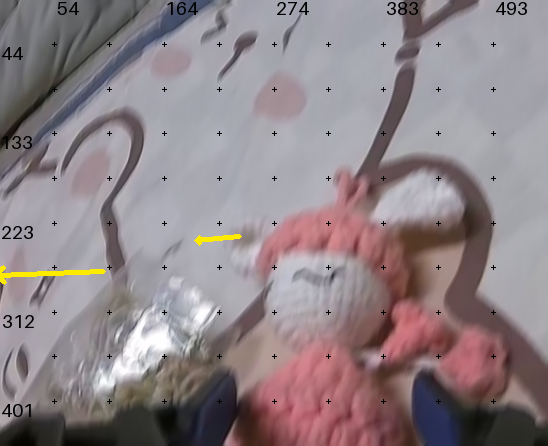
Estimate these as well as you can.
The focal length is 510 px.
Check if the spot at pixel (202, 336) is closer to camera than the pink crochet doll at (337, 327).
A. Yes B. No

B

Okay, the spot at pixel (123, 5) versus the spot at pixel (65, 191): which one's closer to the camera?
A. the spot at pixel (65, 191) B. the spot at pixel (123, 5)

A

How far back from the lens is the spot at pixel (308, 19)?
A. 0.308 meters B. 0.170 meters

A

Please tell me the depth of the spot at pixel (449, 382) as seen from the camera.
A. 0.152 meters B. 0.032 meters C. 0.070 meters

A

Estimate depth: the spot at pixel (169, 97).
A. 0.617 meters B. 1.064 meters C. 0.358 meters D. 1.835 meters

C

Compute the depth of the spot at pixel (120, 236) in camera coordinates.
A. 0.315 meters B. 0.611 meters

A

